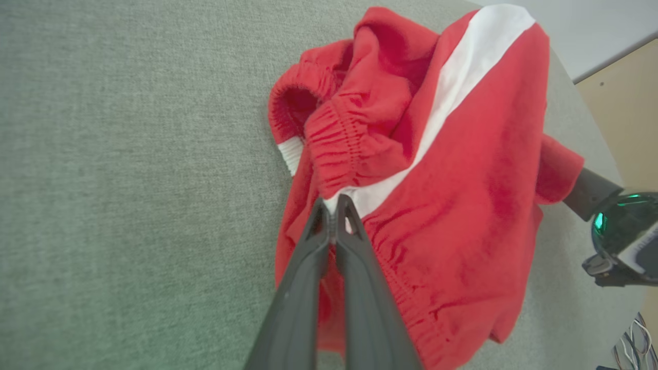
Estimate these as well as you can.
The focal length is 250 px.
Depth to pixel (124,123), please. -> 4.2 inches
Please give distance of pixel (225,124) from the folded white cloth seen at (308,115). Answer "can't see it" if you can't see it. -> can't see it
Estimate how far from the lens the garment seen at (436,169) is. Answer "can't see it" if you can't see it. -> 5.5 inches
